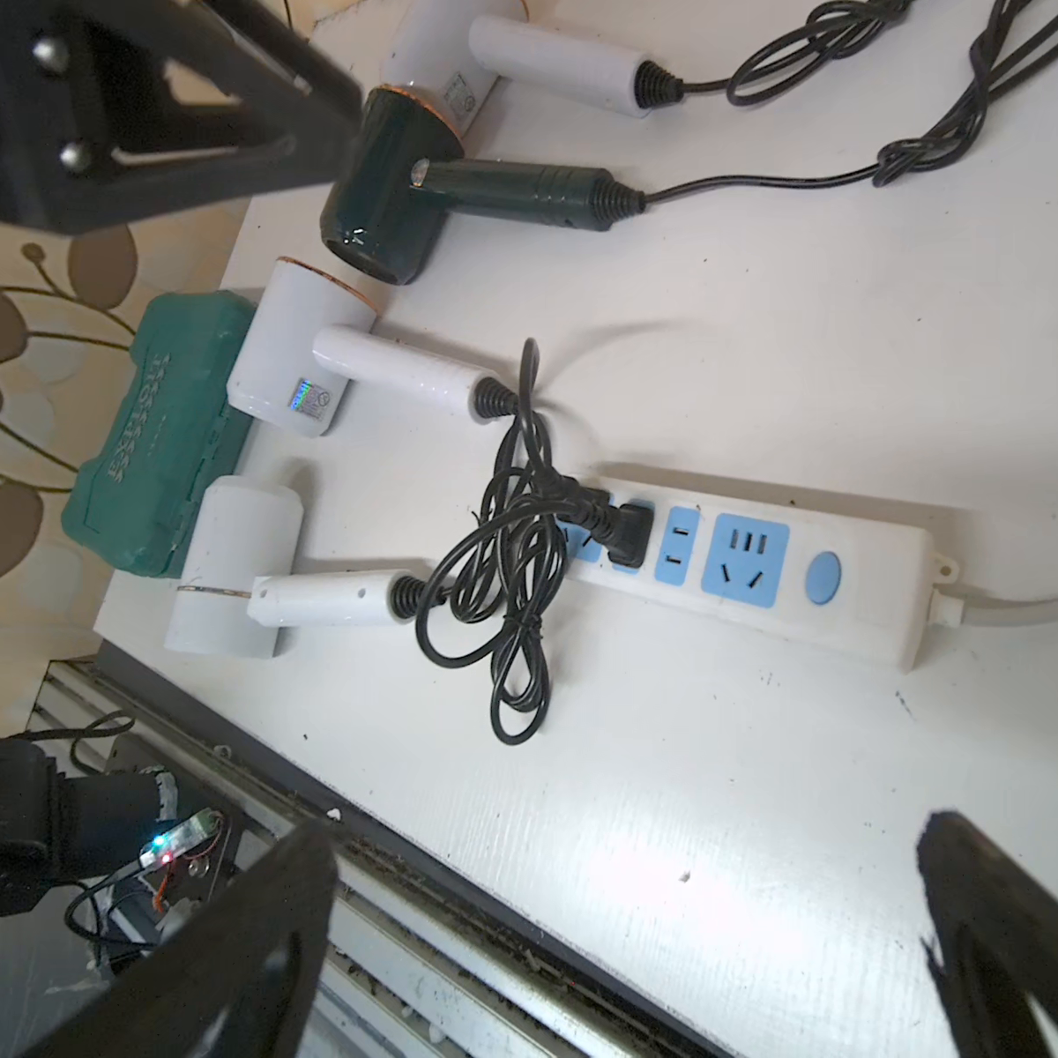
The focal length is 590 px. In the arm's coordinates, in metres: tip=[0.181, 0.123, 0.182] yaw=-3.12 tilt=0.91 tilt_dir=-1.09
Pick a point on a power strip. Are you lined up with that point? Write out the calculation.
Power strip: at (830, 582)
Going straight down, the gripper lands at: (827, 785)
Error right in the picture ≈ 0.014 m
Error up in the picture ≈ 0.071 m
Picture right, in the arm's axes = (cos(yaw), sin(yaw)) = (cos(-3.12), sin(-3.12)) = (-1.000, -0.022)
Picture up, in the arm's axes = (-sin(yaw), cos(yaw)) = (0.022, -1.000)
Move = error right × picture right + error up × picture up = 0.014 × (-1.000, -0.022) + 0.071 × (0.022, -1.000) = (-0.012, -0.071) m
New position = tip + move = (0.181, 0.123) + (-0.012, -0.071) = (0.169, 0.052) m
Length of the move = √((-0.012)² + (-0.071)²) = 0.072 m
Lined up (within 0.02 m)? 0.072 ≥ 0.02, so no
